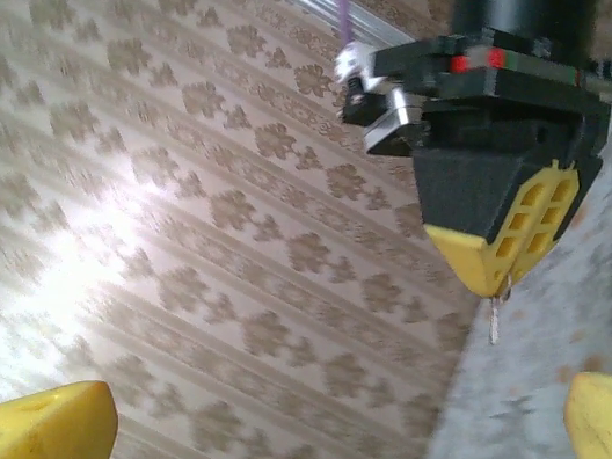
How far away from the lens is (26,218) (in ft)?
2.15

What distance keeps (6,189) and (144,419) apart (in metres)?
0.38

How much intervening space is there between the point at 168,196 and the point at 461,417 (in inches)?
21.10

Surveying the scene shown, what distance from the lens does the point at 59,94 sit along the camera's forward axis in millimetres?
713

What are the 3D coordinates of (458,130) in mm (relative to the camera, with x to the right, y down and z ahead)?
(64, -42, 187)

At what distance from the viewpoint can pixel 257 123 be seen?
30.13 inches

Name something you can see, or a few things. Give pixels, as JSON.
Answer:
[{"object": "key", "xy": [495, 319]}]

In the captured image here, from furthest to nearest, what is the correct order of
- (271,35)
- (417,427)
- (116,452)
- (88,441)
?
(271,35) > (417,427) > (116,452) > (88,441)

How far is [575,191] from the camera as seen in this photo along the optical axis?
0.18 m

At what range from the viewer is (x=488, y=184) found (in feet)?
0.55

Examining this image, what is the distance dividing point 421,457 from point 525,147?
628mm

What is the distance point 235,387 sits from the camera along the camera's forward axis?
644 millimetres

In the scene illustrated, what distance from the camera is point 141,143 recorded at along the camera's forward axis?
0.72 m

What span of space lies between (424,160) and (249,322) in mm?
524

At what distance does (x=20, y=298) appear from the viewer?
2.052ft

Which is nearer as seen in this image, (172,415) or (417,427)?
(172,415)

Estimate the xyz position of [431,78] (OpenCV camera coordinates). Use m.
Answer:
(0.044, -0.053, 0.157)

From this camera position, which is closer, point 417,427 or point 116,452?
point 116,452
